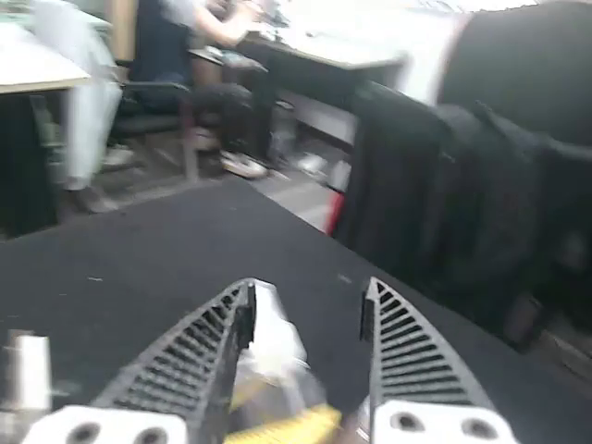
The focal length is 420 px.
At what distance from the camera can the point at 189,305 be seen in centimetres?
48.0

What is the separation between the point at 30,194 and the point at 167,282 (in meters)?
1.11

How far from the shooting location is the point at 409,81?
7.368 feet

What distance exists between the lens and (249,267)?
0.55 metres

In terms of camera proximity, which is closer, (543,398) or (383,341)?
(383,341)

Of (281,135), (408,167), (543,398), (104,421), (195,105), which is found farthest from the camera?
(281,135)

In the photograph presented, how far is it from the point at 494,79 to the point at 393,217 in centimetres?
27.7

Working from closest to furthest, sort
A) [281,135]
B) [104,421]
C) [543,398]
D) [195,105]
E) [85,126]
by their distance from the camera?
[104,421] < [543,398] < [85,126] < [195,105] < [281,135]

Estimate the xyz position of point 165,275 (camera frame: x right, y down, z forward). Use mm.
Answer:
(-156, 72, 522)

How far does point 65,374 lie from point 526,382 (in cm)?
46.9

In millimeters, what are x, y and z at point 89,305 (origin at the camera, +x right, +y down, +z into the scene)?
(-225, 99, 473)

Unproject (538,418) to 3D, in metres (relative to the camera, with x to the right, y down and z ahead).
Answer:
(0.245, 0.199, 0.414)

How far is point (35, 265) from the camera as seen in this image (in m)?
0.52

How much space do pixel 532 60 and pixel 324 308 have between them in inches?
19.81

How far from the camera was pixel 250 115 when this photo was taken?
90.05 inches

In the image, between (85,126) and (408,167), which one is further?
(85,126)

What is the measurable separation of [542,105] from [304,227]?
40.4 centimetres

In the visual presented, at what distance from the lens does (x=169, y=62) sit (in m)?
1.82

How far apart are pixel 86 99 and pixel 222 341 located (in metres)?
1.61

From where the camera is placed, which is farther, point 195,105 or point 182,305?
point 195,105

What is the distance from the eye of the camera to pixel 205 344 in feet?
0.33

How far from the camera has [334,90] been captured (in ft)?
7.23

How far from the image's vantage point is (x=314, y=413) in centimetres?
21.2
